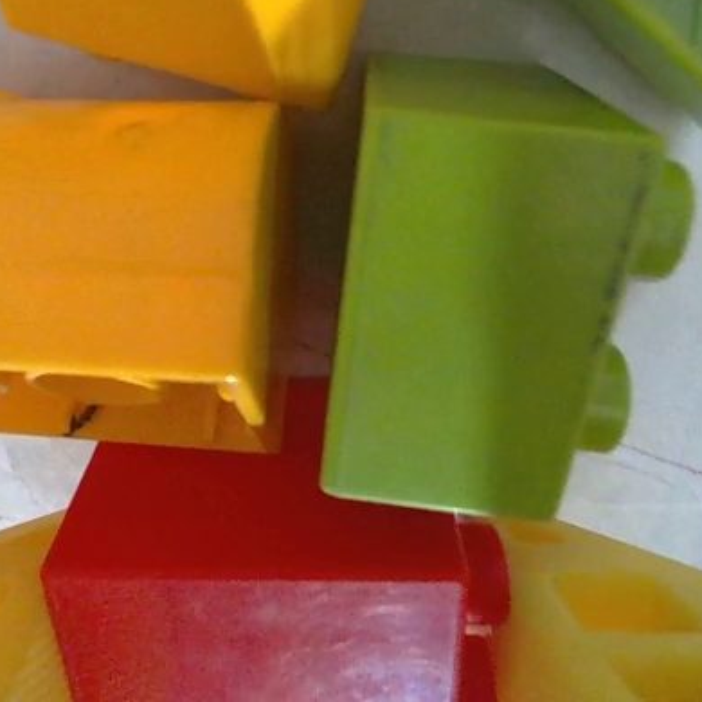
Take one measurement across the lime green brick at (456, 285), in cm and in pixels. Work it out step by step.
Real size ≈ 1.9 cm
Opposite edges: (345, 272), (617, 304)
Apparent size = sqrt((617 - 345)^2 + (304 - 272)^2) = 274 px
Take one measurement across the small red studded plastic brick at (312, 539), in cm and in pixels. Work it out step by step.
Real size ≈ 4.6 cm
Opposite edges: (56, 539), (499, 539)
Apparent size = 499 - 56 = 443 px
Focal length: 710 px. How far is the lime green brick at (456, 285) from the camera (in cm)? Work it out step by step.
Depth = focal length * real size / apparent size = 710 * 1.9 / 274 = 4.9 cm
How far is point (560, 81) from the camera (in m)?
0.064
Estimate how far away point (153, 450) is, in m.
0.081
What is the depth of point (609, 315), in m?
0.048
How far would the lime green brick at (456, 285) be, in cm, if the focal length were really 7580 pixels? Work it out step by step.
Depth = focal length * real size / apparent size = 7580 * 1.9 / 274 = 52.6 cm
